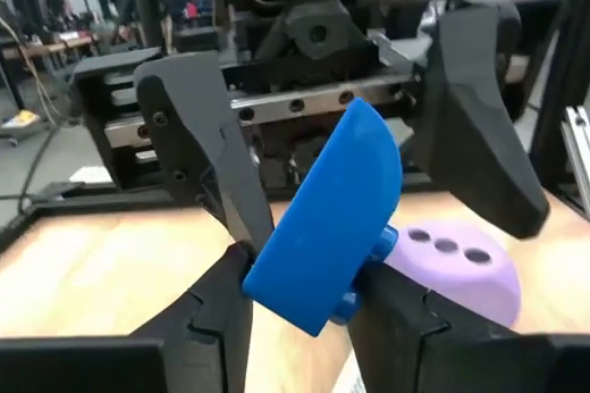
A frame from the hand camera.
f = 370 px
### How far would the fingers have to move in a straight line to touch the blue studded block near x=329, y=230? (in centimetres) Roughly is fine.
3

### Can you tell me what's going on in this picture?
A black gripper is holding a blue toy block above a light wooden surface, with a purple object with dark holes or spots and other black robotic equipment behind it.

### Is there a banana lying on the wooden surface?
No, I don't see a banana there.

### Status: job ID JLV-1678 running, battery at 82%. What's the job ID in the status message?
The job ID is JLV-1678.

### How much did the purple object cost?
I can't tell from the photo.

